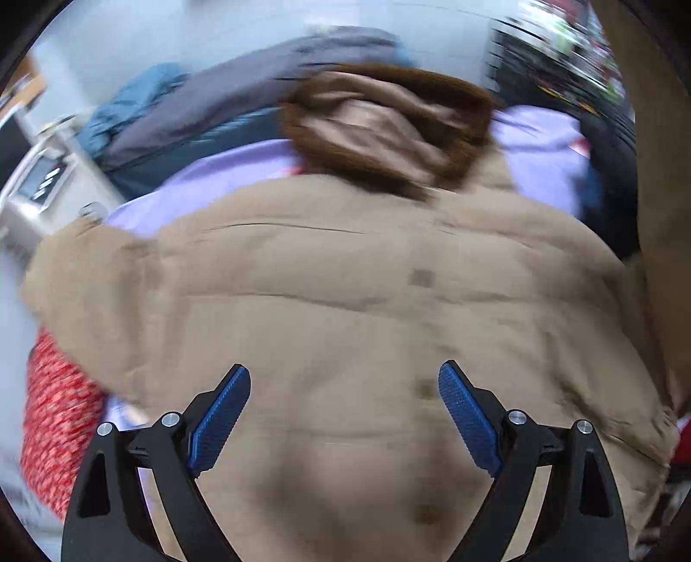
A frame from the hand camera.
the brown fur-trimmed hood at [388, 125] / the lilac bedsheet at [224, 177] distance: 29.5 cm
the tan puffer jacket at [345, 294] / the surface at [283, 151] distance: 30.9 cm
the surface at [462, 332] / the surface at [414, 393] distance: 6.3 cm
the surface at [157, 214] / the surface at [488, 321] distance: 53.7 cm
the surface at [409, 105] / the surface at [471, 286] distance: 25.0 cm
